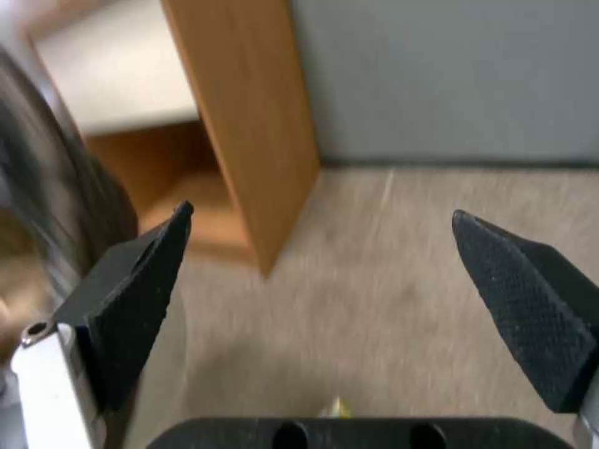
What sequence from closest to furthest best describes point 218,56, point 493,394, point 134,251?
1. point 134,251
2. point 493,394
3. point 218,56

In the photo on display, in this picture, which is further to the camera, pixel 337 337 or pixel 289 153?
pixel 289 153

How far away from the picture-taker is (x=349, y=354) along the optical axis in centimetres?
37.4

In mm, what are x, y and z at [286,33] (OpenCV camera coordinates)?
(-28, -273, 582)

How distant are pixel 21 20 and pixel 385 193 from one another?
63.0cm

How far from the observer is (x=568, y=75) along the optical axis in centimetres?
45.5

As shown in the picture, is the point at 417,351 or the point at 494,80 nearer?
the point at 417,351

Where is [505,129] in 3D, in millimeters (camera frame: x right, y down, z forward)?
(361, -124, 532)

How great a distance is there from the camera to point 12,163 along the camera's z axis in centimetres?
12.1

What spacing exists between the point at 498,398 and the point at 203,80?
445mm

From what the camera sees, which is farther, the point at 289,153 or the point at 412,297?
the point at 289,153

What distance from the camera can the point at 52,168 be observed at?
12.6cm

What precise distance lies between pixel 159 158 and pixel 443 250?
669 mm

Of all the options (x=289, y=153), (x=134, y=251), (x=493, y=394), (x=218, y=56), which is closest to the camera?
(x=134, y=251)

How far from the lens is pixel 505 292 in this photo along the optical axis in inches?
3.69

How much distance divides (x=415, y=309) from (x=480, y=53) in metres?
0.345

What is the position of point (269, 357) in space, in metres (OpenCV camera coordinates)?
(-0.043, 0.135, 0.407)

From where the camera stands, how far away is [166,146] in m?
0.777

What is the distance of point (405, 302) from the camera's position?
0.393m

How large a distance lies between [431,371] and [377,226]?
20.3 centimetres

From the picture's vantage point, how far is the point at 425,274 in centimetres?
41.1

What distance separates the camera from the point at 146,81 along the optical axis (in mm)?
434

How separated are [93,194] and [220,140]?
31.8cm
